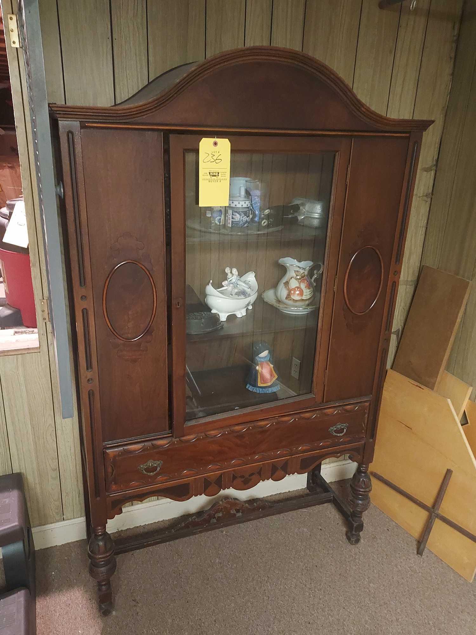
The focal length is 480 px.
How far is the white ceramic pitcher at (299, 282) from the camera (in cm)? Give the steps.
Edge pixels: (294, 258), (294, 307)
Real span ~ 14.8 cm
Span in the image = 307 - 258 = 49 px
Distance = focal length * real span / span in the image = 480 * 14.8 / 49 = 145.0 cm
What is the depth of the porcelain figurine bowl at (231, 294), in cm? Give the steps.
Edge pixels: (225, 268), (225, 321)
Real span ~ 16.0 cm
Span in the image = 321 - 268 = 53 px
Distance = focal length * real span / span in the image = 480 * 16.0 / 53 = 144.9 cm
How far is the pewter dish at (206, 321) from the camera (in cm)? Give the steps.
Edge pixels: (185, 326), (222, 323)
Real span ~ 10.7 cm
Span in the image = sqrt((222 - 185)**2 + (326 - 323)**2) = 37 px
Distance = focal length * real span / span in the image = 480 * 10.7 / 37 = 138.8 cm
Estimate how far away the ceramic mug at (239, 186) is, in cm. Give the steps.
Edge pixels: (237, 177), (237, 198)
Real span ~ 5.8 cm
Span in the image = 198 - 177 = 21 px
Distance = focal length * real span / span in the image = 480 * 5.8 / 21 = 132.6 cm
